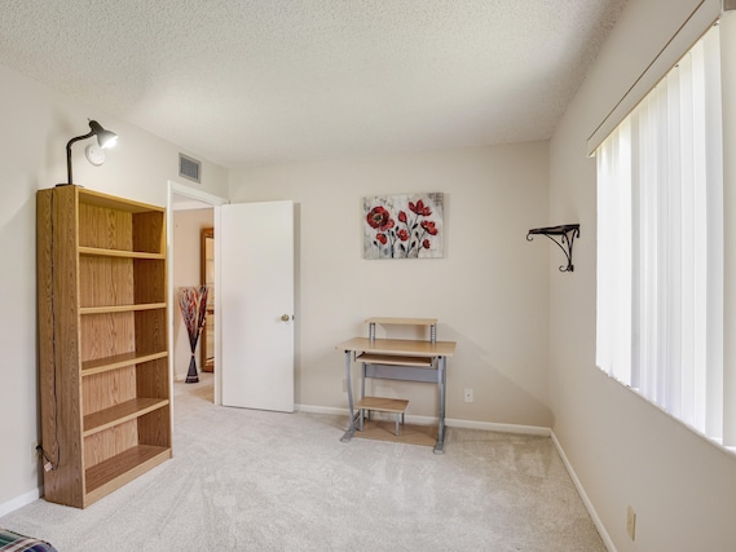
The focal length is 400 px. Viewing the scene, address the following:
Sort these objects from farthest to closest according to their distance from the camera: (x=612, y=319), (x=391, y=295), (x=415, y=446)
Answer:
(x=391, y=295)
(x=415, y=446)
(x=612, y=319)

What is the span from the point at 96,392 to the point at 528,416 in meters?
3.24

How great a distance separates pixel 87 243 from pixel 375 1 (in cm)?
221

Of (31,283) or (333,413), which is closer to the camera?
(31,283)

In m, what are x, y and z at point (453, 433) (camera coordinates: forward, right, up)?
(3.37, 0.70, -1.31)

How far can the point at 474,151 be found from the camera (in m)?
3.51

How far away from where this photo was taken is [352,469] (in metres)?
2.69

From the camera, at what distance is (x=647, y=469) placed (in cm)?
152

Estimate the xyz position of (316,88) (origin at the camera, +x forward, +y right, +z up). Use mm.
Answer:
(2422, -315, 1131)

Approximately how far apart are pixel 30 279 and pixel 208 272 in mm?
3273

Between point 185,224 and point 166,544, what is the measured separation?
4281 mm

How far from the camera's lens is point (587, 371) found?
2285 mm

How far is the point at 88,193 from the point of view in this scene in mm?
2209

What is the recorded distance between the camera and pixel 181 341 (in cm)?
523

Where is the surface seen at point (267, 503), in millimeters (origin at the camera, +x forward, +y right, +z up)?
(2250, -571, -1283)

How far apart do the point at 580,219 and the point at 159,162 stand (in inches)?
120

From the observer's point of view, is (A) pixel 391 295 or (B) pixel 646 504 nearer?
(B) pixel 646 504

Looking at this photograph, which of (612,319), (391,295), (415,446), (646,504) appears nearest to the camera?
(646,504)

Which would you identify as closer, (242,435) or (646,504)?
(646,504)

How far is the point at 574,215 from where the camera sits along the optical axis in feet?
8.36

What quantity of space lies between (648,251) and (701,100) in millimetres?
552

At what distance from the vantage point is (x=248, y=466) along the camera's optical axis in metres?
2.70

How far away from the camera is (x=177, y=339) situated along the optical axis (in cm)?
521
